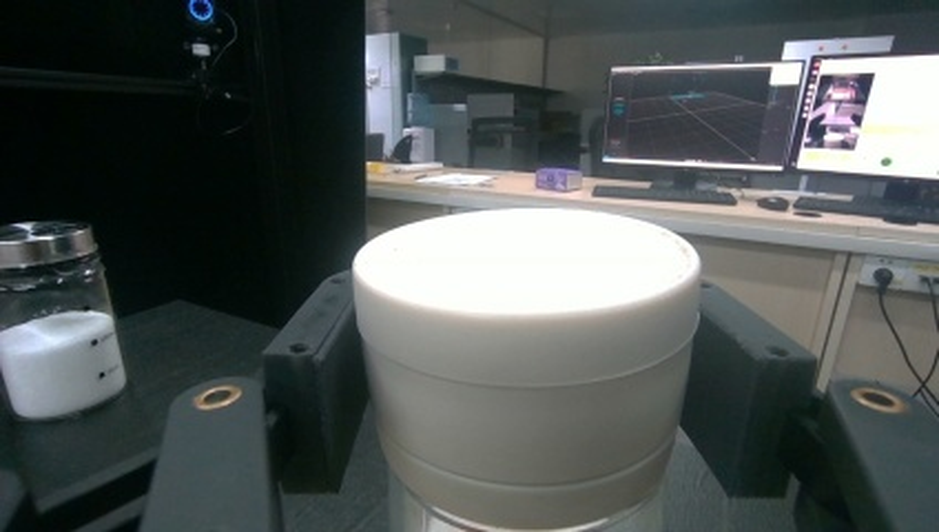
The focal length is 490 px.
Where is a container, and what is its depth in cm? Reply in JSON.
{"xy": [525, 275], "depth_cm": 7.0}
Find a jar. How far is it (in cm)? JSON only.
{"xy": [54, 322], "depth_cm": 25.5}
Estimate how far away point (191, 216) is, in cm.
137.1
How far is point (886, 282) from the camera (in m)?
1.16
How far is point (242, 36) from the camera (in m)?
1.33
